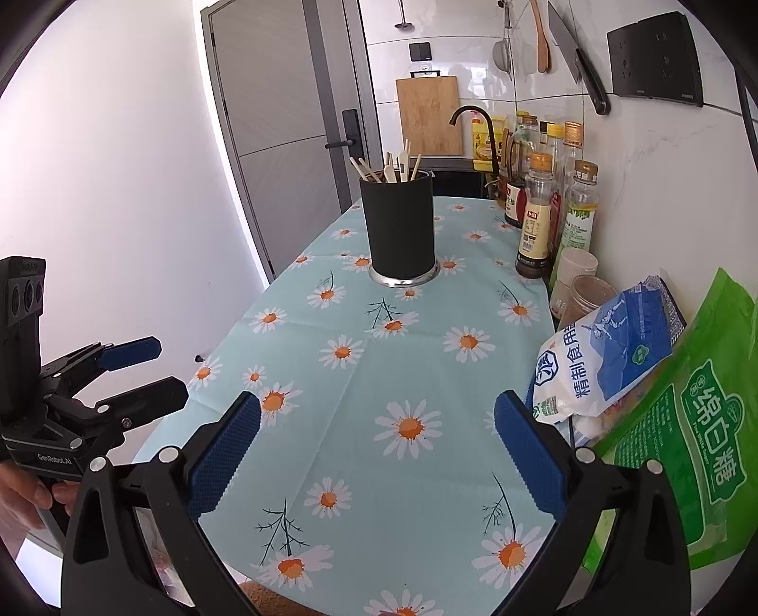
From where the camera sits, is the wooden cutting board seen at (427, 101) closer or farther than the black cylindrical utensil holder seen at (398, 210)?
farther

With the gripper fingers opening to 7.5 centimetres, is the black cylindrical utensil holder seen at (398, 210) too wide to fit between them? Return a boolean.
true

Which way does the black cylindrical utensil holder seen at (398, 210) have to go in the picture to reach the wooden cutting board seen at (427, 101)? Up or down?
up

